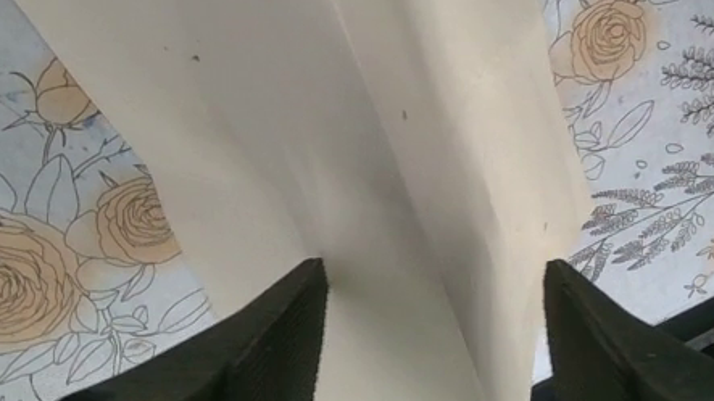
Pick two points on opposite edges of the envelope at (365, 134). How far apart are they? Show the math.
Physical size ≈ 12.1 cm
Edges: (186, 254), (540, 18)
Apparent size = √((540 − 186)² + (254 − 18)²) = 425 px
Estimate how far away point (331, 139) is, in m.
0.130
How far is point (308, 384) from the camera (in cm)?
12.1
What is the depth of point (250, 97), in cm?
13.5
